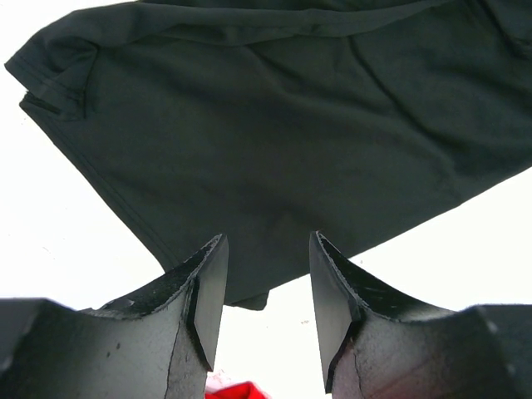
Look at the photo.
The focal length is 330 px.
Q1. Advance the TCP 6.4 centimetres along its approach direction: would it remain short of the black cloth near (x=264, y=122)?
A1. Yep

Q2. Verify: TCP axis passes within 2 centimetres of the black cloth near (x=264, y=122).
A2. Nope

